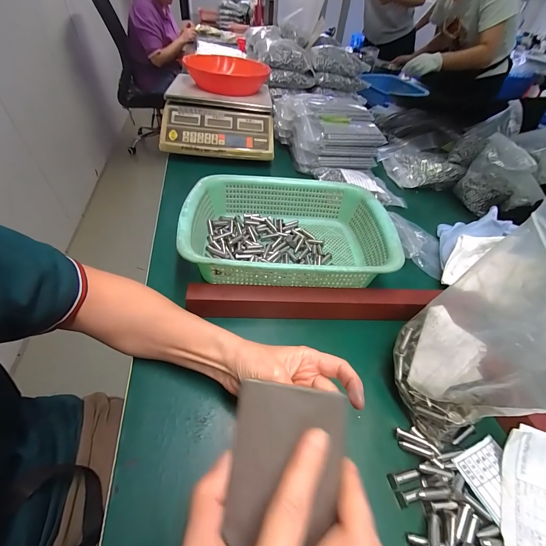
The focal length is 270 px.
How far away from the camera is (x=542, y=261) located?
0.200m

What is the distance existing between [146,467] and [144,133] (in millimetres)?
2471

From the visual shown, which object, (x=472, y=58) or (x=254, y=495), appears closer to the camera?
(x=254, y=495)

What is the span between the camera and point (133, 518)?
212 mm

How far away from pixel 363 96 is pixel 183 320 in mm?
1063

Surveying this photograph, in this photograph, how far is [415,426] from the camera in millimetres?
274

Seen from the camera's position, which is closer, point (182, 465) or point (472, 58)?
point (182, 465)

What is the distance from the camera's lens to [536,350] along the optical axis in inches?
6.88

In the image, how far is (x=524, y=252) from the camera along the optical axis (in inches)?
8.53

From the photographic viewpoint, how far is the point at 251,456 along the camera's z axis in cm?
17.1

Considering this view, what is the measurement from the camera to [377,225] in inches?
16.34

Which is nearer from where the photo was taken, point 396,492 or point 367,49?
point 396,492

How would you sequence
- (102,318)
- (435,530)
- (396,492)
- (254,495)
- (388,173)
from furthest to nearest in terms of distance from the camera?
(388,173) → (102,318) → (396,492) → (435,530) → (254,495)

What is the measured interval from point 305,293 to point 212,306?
11.8 centimetres

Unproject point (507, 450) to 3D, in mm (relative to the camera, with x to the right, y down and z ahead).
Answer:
(214, 162, 245)

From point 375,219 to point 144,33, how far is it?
1847 millimetres

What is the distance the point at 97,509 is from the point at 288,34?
127.0cm

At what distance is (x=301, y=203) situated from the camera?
48.6 centimetres

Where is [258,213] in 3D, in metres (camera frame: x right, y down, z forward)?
(-0.027, -0.109, 0.493)

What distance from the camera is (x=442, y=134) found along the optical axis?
2.443 feet

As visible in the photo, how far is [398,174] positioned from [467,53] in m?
0.926

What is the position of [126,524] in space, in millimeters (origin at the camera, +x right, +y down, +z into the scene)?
(-114, 196, 210)

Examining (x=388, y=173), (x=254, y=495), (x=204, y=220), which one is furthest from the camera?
(x=388, y=173)
